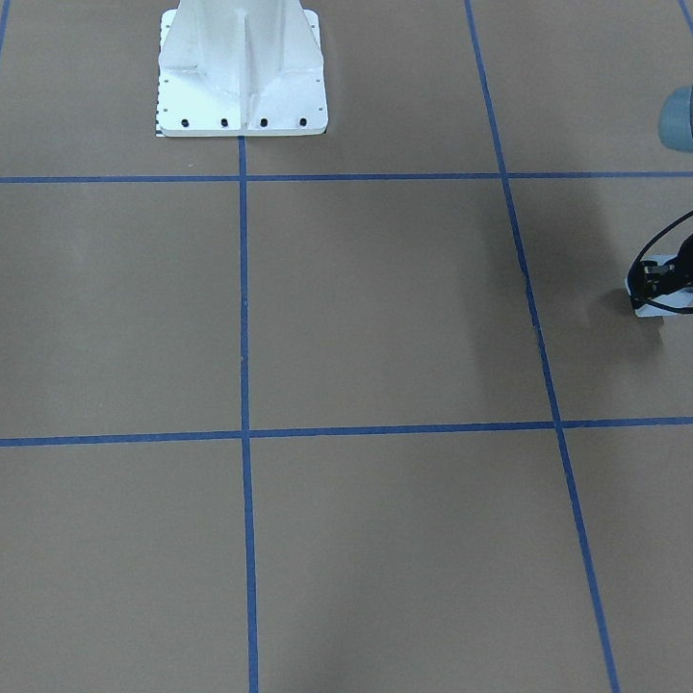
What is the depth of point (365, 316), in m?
0.91
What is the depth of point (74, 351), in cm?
87.2
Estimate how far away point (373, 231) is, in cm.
97.0
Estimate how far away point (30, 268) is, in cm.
91.8
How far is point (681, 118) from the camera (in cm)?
77.4
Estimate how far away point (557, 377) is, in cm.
88.7
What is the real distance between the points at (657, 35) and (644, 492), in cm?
84.3
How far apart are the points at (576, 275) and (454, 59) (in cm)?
44.0
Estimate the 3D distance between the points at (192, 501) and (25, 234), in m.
0.45
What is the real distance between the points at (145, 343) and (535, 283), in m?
0.55
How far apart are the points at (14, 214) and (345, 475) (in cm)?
59.8
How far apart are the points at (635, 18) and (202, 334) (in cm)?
98.2
